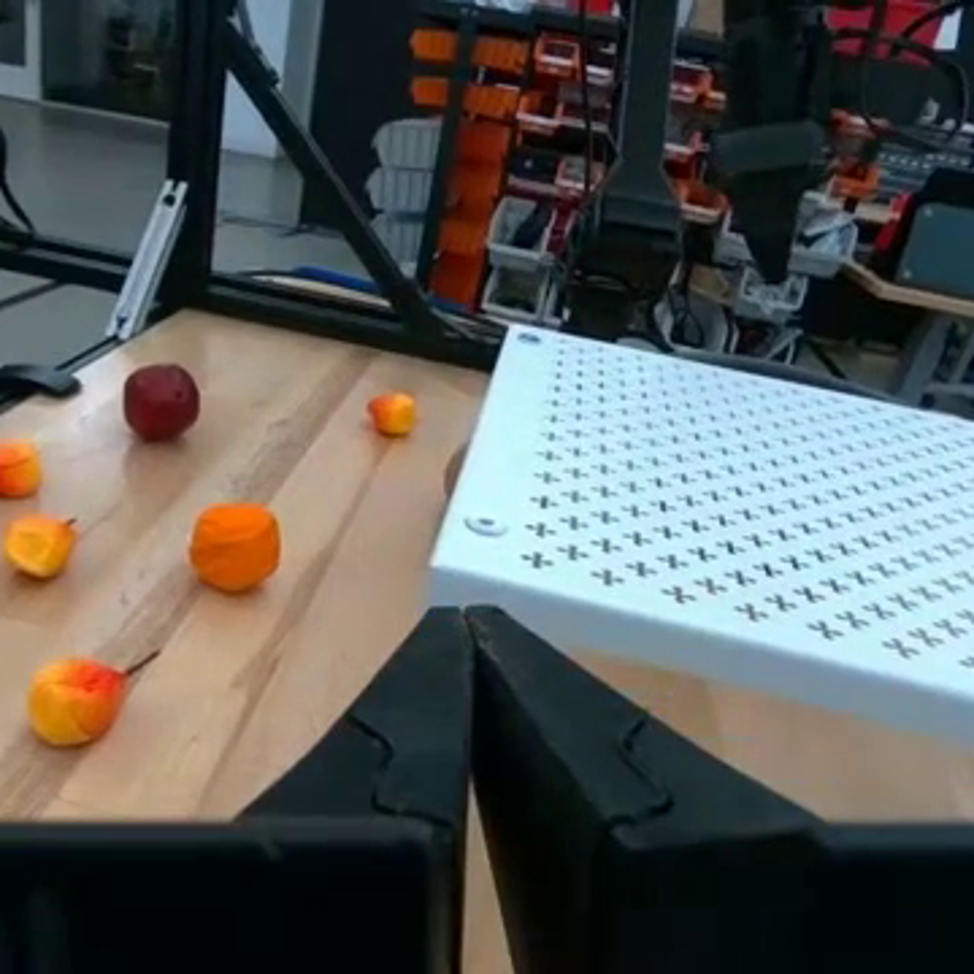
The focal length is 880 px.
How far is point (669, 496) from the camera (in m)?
0.241
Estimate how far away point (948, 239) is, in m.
2.155
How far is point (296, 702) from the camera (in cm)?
34.7
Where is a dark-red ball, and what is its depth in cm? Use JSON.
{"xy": [163, 401], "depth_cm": 52.6}
